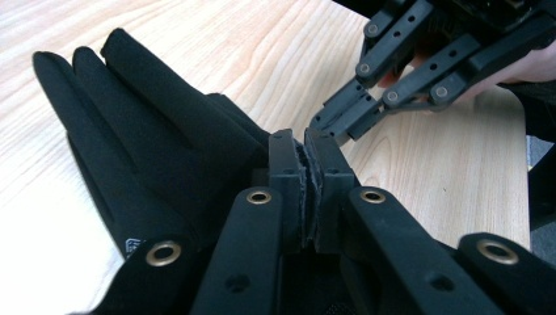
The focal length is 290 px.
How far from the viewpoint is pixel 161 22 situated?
24.1 centimetres

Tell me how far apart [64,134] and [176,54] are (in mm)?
100

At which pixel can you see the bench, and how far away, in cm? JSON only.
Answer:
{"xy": [217, 53], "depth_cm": 23.7}

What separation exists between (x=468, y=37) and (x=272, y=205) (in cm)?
13.4

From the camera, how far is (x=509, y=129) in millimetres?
267

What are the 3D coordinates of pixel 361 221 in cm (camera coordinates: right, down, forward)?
(2.0, 1.5, 6.8)

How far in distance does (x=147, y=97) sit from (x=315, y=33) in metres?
0.177

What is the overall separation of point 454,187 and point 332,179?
17.8 centimetres

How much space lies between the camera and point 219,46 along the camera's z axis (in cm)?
24.2

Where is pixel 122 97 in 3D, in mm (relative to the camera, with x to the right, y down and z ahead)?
(-102, -39, 185)

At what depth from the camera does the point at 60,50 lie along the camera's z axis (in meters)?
0.204

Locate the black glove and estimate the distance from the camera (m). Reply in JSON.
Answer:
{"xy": [138, 163], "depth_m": 0.168}

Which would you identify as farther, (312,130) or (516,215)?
(516,215)

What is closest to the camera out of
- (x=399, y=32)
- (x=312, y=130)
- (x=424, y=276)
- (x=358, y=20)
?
(x=424, y=276)

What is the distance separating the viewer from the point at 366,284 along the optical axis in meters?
0.067

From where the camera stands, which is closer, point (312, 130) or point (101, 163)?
point (312, 130)

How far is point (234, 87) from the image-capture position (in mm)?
221

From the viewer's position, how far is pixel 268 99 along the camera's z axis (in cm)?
22.2

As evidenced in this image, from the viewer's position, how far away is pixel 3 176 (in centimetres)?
15.2
